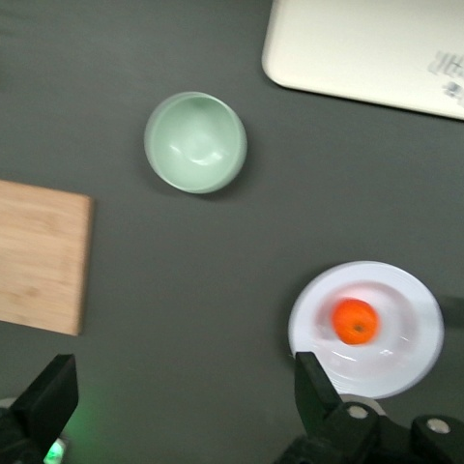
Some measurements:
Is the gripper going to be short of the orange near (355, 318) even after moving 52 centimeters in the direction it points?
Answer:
No.
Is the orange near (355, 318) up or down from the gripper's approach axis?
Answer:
Down.
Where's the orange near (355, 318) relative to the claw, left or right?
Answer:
right
